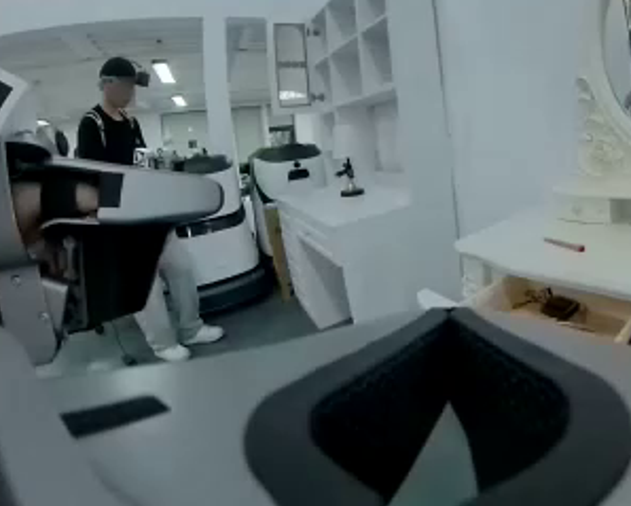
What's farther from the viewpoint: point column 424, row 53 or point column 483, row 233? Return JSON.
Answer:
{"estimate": "point column 424, row 53"}
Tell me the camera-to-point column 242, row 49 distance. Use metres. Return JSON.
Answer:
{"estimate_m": 3.21}
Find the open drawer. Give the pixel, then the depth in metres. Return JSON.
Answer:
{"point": [568, 310], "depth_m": 0.58}
